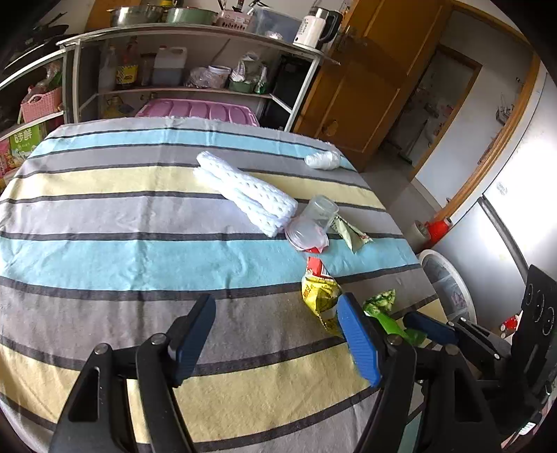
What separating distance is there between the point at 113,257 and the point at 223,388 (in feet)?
0.402

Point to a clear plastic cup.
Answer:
(313, 221)

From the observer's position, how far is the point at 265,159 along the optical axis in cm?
28.3

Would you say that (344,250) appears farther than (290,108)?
No

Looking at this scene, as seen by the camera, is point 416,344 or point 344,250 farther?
point 344,250

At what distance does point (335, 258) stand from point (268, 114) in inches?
48.90

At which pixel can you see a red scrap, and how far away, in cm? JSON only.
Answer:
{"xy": [315, 265], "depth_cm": 16.1}

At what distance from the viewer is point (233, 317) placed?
0.453 ft

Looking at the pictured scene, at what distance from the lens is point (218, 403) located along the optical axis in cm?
9.8

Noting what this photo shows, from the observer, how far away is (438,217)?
1.093 metres

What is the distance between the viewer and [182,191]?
19.5cm

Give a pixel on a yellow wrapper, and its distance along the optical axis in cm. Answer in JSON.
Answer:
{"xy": [319, 293], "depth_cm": 13.7}

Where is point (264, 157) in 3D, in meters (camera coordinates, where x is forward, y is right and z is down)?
(0.285, -0.015, -0.115)

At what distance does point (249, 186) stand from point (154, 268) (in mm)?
107

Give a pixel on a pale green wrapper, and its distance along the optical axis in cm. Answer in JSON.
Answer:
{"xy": [352, 235], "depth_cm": 22.0}

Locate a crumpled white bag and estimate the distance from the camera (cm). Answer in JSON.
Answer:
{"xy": [322, 160], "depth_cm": 30.3}

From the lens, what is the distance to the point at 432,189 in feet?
6.602

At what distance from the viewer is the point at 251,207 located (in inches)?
7.53

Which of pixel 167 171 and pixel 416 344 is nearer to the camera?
pixel 416 344

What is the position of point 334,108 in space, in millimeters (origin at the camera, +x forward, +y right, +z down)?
(1063, 348, -775)

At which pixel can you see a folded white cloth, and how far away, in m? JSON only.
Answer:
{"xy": [244, 195], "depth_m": 0.192}

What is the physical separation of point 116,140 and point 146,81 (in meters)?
0.911

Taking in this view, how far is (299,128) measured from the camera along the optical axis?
3.680 feet
